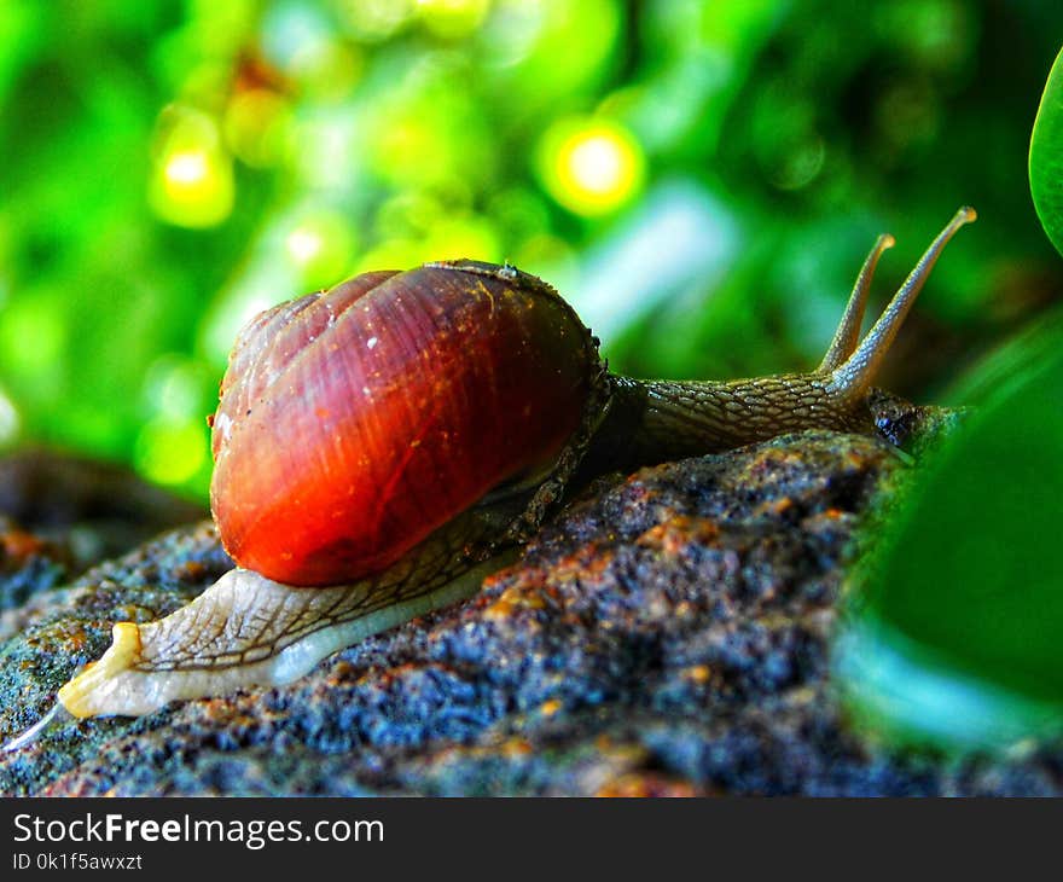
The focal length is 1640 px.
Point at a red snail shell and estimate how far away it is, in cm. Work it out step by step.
Position in the image: (388, 413)
Opposite edges: (214, 515), (573, 312)
Apparent span = √((573 - 214)² + (515 - 312)²) = 412 px
Actual span ≈ 3.1 cm
Distance from the camera = focal length · actual span / apparent span = 1640 · 3.1 / 412 = 12.3 cm
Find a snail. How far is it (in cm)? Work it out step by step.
Position in the image: (434, 462)
Opposite edges: (64, 686), (970, 215)
Apparent span = √((970 - 64)² + (686 - 215)²) = 1021 px
Actual span ≈ 7.7 cm
Distance from the camera = focal length · actual span / apparent span = 1640 · 7.7 / 1021 = 12.4 cm
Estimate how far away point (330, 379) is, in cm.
12.1
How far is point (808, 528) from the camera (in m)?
0.111
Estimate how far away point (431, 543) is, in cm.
12.7
